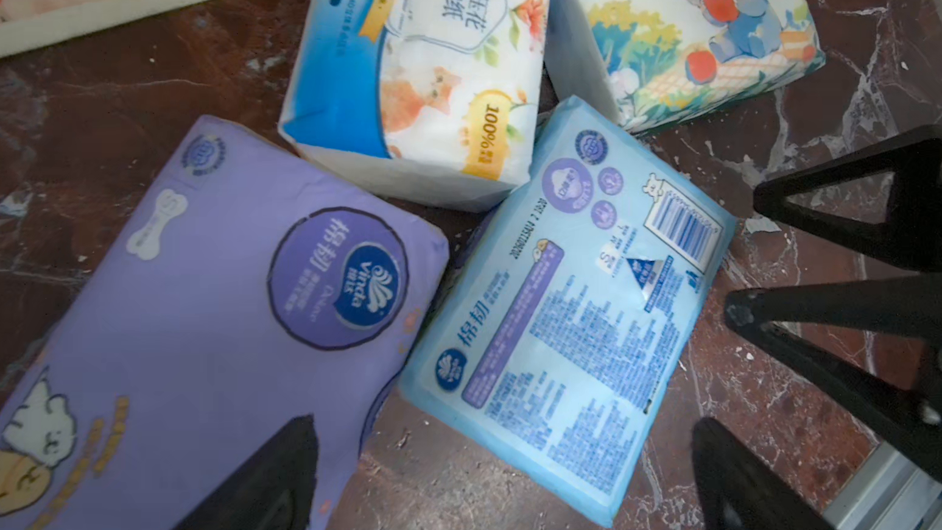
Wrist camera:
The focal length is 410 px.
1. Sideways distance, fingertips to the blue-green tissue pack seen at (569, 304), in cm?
2.4 cm right.
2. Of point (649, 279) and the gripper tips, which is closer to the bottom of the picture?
The gripper tips.
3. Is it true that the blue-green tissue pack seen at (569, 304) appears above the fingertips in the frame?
Yes.
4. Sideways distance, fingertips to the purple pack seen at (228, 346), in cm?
8.9 cm left.
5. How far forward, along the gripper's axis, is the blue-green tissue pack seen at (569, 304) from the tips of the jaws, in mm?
Around 66 mm.
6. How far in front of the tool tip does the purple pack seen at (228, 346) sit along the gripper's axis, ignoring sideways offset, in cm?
Around 3.6 cm.
